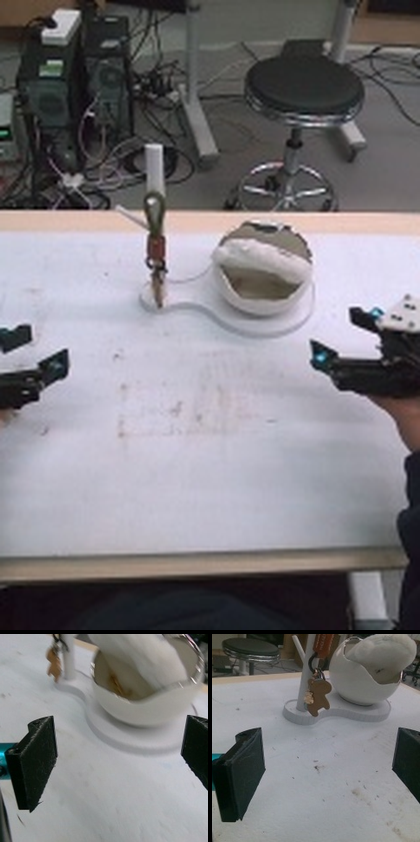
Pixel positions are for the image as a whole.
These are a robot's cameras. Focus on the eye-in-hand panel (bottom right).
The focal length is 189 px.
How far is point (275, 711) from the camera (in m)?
0.307
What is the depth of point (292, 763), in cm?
21.9
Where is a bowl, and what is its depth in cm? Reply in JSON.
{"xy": [364, 675], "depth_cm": 30.1}
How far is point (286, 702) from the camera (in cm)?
31.0
